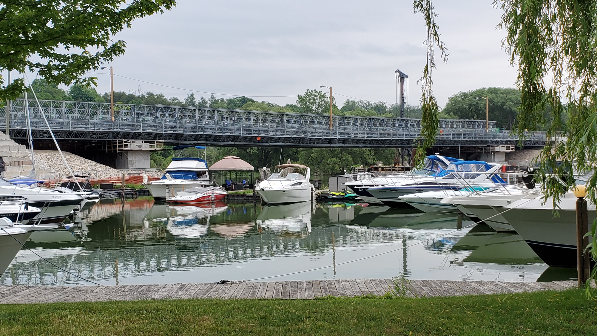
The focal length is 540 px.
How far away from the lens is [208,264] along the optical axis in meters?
16.4

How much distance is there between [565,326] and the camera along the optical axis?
578 centimetres

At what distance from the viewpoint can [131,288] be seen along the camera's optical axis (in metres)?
9.48

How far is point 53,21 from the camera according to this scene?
6.56 metres

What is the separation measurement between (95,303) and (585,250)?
715 cm

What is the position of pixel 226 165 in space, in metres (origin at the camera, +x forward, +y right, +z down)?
(54.20, -7.28, -0.29)

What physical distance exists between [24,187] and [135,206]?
45.6ft

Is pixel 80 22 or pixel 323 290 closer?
pixel 80 22

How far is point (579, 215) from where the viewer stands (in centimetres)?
887

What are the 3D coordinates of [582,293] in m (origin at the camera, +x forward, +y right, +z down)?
(7.57, 4.01, 1.77)

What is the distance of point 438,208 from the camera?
3118 centimetres

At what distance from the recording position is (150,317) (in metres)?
6.35

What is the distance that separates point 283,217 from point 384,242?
11.9m

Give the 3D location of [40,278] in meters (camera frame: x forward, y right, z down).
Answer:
(14.20, -6.81, 2.91)

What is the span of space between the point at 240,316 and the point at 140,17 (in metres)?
4.25

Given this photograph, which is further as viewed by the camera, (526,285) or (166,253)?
(166,253)

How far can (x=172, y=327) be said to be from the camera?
5828 mm

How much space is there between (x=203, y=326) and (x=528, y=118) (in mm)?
5095

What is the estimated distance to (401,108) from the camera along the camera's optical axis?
63.2 metres

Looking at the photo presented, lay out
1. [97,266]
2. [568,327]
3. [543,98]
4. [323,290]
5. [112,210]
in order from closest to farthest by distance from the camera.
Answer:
[568,327] < [543,98] < [323,290] < [97,266] < [112,210]

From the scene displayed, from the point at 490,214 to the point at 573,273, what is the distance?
761 cm

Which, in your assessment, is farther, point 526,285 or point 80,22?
point 526,285

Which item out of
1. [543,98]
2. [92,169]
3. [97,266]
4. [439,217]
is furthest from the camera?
[92,169]
